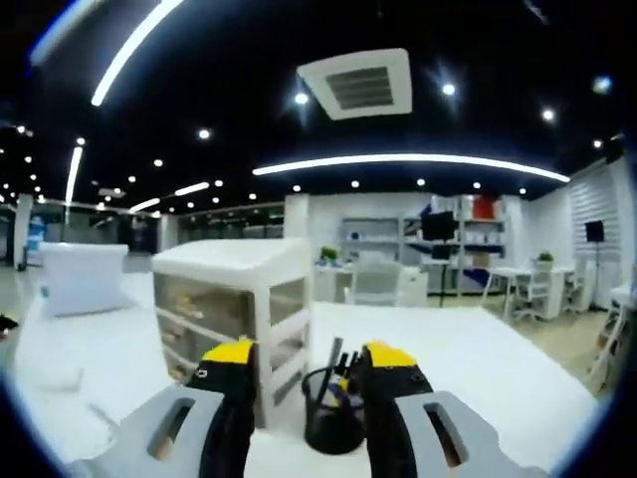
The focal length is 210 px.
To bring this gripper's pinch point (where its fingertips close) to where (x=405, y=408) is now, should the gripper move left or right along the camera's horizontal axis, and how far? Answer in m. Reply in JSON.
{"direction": "right", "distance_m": 0.020}

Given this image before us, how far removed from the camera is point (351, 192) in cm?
529.6

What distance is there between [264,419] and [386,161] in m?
4.314

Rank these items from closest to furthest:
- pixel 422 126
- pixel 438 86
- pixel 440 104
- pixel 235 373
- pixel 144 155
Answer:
pixel 235 373, pixel 438 86, pixel 440 104, pixel 422 126, pixel 144 155

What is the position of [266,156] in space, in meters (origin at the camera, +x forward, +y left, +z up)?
(3.626, 0.882, 1.687)

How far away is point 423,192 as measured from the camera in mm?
4604

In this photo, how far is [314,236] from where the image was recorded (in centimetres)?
559.1

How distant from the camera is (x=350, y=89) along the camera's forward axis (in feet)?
5.051

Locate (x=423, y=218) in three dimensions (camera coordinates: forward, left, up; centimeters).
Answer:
(267.1, -155.4, 40.1)

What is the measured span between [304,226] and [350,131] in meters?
3.027

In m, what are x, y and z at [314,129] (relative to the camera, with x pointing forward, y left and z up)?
(2.773, -0.009, 1.728)

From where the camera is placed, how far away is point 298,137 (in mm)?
3000

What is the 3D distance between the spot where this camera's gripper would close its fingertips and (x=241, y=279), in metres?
0.111

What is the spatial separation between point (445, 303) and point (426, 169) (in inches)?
109.66

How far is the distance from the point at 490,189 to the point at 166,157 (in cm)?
716.2

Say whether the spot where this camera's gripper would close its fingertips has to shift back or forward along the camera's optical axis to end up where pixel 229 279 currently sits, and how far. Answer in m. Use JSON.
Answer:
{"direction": "forward", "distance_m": 0.075}

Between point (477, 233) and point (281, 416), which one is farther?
point (477, 233)

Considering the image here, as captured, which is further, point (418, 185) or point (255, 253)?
point (418, 185)

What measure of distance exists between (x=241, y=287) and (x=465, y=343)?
58.9 centimetres

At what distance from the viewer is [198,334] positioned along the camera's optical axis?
22.6 cm

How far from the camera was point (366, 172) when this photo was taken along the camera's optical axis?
4366 mm

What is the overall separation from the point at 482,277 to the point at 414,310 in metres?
4.454

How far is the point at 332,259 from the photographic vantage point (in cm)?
322.5

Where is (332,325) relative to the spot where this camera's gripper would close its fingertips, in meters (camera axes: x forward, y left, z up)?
(0.545, -0.054, -0.207)

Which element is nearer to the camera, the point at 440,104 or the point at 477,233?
the point at 440,104

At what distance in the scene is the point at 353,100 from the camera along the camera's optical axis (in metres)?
1.700

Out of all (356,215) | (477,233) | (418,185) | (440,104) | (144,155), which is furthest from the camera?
(356,215)
